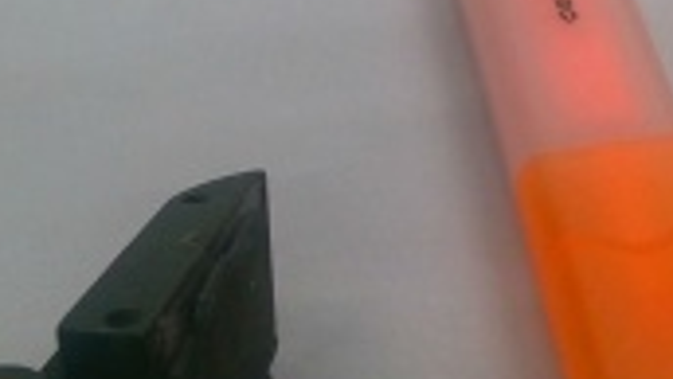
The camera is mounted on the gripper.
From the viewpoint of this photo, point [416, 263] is 12 centimetres away.
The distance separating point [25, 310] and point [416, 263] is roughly 5 centimetres.
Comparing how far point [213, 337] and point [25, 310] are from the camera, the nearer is point [213, 337].
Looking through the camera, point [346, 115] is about 13 centimetres away.
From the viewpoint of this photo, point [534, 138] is 11 centimetres away.
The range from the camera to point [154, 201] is 13 centimetres.
